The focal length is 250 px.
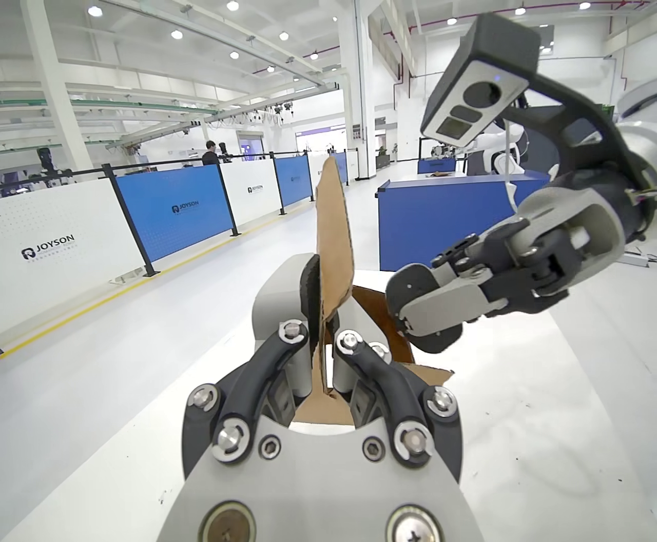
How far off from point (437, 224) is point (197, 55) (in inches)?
297.88

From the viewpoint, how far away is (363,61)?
6084mm

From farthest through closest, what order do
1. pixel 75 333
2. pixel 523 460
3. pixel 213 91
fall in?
1. pixel 213 91
2. pixel 75 333
3. pixel 523 460

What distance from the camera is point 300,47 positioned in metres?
6.508

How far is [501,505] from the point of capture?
0.205 metres

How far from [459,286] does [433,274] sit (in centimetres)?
3.6

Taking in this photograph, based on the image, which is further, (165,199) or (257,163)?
(257,163)

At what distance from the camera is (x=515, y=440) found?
0.256m

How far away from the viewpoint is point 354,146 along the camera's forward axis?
7.084 metres

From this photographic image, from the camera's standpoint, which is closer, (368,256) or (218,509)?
(218,509)

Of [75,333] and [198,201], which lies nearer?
[75,333]

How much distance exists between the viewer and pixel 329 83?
22.717ft

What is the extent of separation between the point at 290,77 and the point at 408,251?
27.861 feet

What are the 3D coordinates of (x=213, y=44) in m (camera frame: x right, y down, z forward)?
(-2.399, -5.264, 5.202)

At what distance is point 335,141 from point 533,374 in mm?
8076

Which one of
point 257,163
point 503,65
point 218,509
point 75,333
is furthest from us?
point 257,163

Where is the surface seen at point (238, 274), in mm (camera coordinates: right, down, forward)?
(-802, -33, 2436)

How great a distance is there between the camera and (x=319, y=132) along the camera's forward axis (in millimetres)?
7266

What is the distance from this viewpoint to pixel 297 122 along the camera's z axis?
7.224 metres

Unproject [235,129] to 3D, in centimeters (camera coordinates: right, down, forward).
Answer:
(-240.8, -422.1, 685.3)

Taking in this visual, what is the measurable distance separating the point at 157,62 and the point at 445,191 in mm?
7381

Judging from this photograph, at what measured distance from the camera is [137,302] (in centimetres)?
211.7

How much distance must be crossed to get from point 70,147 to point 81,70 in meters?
4.206
